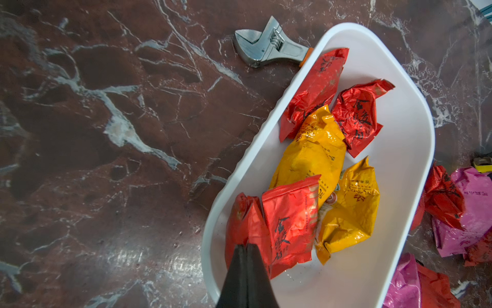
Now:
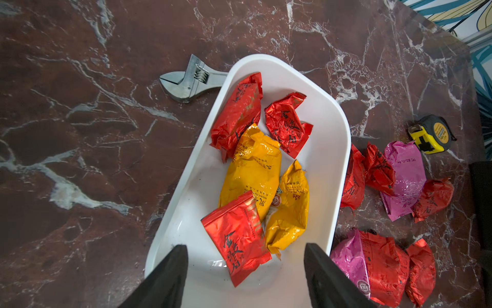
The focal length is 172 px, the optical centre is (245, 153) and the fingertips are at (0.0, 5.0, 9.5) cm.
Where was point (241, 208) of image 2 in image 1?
[303, 193]
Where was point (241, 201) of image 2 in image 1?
[305, 184]
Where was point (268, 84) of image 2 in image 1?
[349, 66]
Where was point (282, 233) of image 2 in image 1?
[343, 233]
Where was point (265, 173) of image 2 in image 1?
[328, 163]
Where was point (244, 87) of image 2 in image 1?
[331, 59]
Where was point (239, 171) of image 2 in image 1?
[304, 152]
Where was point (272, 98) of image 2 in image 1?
[349, 83]
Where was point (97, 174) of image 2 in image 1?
[154, 118]
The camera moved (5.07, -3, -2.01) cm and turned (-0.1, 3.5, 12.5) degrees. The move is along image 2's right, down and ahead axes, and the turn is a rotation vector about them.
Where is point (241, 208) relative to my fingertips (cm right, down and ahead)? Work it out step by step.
In image 1: (303, 193)
Lens distortion: small
Corrected for the turn = (303, 193) rotated by (0.1, -3.5, -12.5) degrees = (299, 180)
Shift in x = 299 − 241 = 58 px
Pixels from centre = 299 − 245 = 54 px
Depth = (focal length × move right − pixels from centre × move ahead) / shift = (172 × 5.07 − 54 × (-2.01)) / 58 = (872.04 − (-108.54)) / 58 = 980.58 / 58 = 16.9 cm
Right of the camera ≈ -0.4 cm
Down from the camera ≈ 5.1 cm
Offset = (right, down, depth) − fingertips = (-0.4, 5.1, 16.9) − (0.0, 5.0, 9.5) = (-0.4, 0.1, 7.4) cm
Between the fingers? no
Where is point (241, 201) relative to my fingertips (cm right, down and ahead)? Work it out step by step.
In image 1: (305, 184)
Lens distortion: small
Corrected for the turn = (305, 184) rotated by (0.1, -3.5, -12.5) degrees = (299, 171)
Shift in x = 299 − 241 = 58 px
Pixels from centre = 299 − 245 = 54 px
Depth = (focal length × move right − pixels from centre × move ahead) / shift = (172 × 5.07 − 54 × (-2.01)) / 58 = (872.04 − (-108.54)) / 58 = 980.58 / 58 = 16.9 cm
Right of the camera ≈ -0.4 cm
Down from the camera ≈ 4.4 cm
Offset = (right, down, depth) − fingertips = (-0.4, 4.4, 16.9) − (0.0, 5.0, 9.5) = (-0.4, -0.6, 7.4) cm
Between the fingers? no
